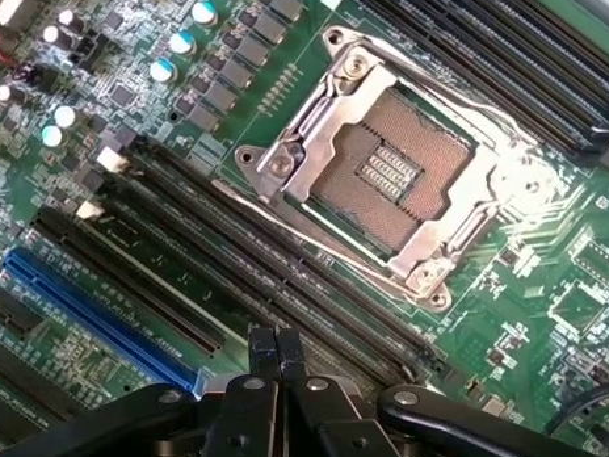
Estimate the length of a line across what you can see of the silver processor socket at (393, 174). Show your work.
True span ~ 7.5 cm
Opposite edges: (339, 254), (453, 88)
Span in the image = sqrt((453 - 339)**2 + (254 - 88)**2) = 201 px
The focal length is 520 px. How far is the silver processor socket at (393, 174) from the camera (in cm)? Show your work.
Depth = focal length * true span / span in the image = 520 * 7.5 / 201 = 19.4 cm
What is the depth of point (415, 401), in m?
0.103
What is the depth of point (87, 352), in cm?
21.3
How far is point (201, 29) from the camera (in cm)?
19.7
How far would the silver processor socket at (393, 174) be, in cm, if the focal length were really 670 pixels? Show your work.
Depth = focal length * true span / span in the image = 670 * 7.5 / 201 = 25.0 cm
